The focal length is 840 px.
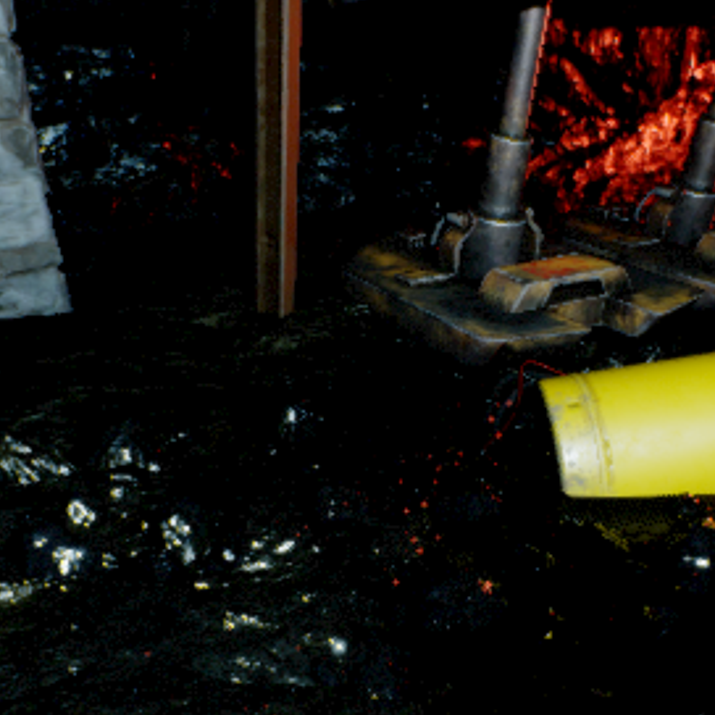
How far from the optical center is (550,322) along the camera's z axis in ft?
14.8

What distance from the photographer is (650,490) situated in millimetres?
3538

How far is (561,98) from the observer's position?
753 cm

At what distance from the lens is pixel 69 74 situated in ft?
19.0

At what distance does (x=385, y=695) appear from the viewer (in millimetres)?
2361

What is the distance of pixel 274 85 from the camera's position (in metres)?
4.61

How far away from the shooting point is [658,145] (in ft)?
29.1

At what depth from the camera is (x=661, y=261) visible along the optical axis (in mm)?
5632

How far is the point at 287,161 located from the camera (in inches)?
185
